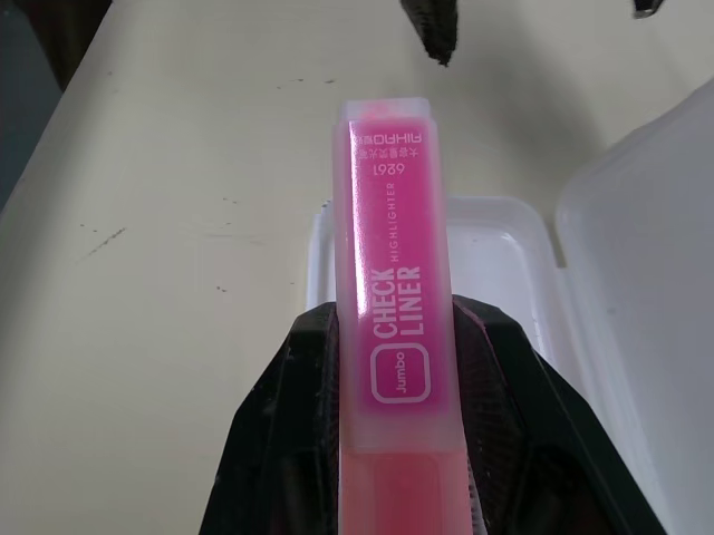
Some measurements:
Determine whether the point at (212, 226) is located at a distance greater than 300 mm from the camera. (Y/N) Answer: N
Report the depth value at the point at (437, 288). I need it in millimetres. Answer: 90 mm
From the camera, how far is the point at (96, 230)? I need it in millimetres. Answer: 161 mm
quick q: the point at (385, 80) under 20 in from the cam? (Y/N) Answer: Y
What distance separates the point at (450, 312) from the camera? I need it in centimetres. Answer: 9.0 cm
